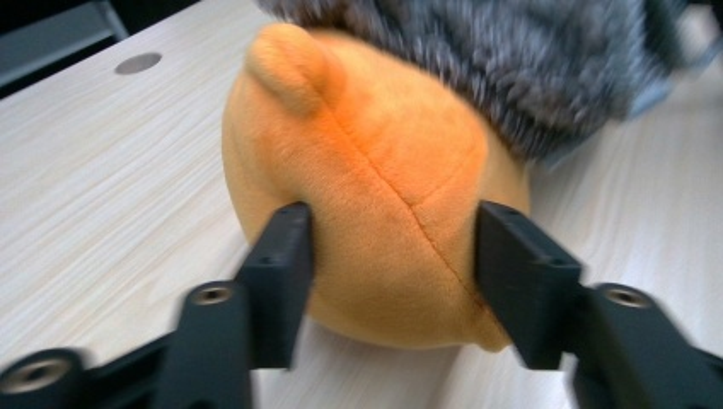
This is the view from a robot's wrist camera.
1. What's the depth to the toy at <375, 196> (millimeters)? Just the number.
85
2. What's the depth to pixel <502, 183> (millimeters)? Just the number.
107
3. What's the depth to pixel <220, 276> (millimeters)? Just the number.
197
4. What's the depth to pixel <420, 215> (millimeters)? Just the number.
86
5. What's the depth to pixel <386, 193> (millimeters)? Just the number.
85
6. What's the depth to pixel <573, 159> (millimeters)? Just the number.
226
